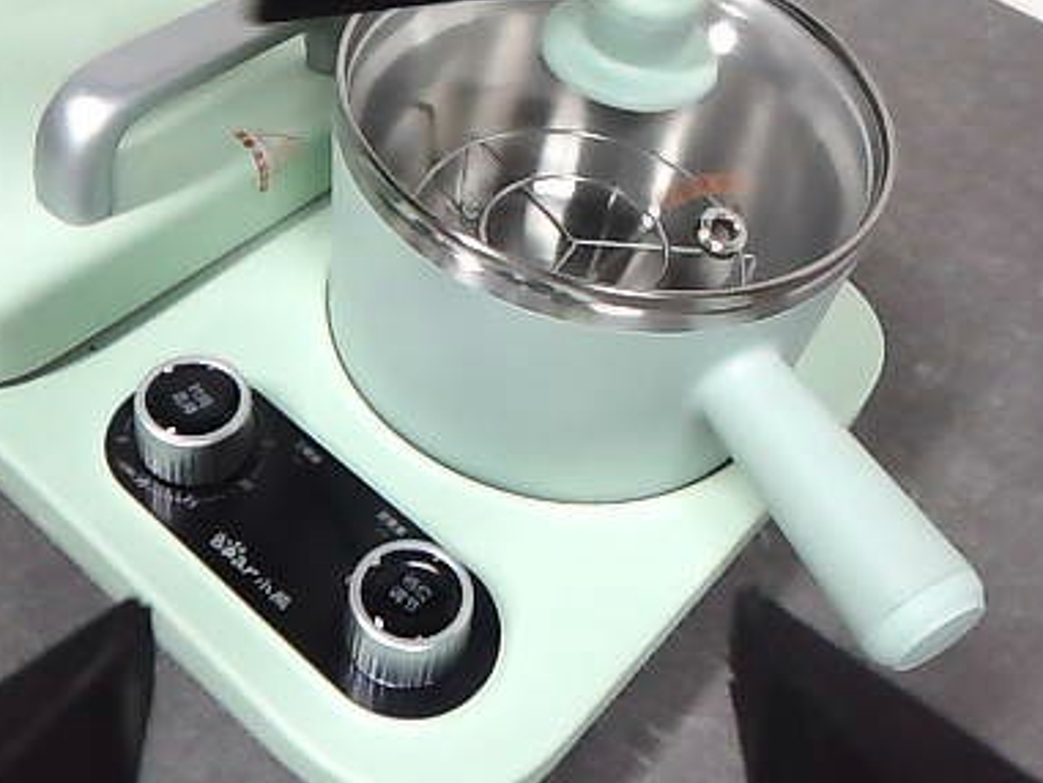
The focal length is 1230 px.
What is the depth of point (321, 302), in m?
0.404
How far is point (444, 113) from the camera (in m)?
0.395
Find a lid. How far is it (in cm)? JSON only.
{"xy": [666, 154], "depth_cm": 39.0}
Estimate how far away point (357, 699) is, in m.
0.316
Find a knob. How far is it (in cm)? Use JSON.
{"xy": [409, 592], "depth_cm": 31.8}
